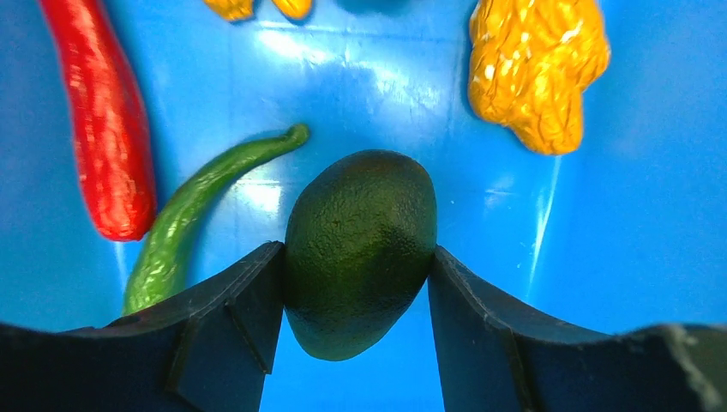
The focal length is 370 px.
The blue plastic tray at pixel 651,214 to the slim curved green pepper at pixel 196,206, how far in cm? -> 20.3 cm
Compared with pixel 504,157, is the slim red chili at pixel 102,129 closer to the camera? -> yep
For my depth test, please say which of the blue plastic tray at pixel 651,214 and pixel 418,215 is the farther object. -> the blue plastic tray at pixel 651,214
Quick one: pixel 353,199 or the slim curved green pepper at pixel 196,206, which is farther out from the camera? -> the slim curved green pepper at pixel 196,206
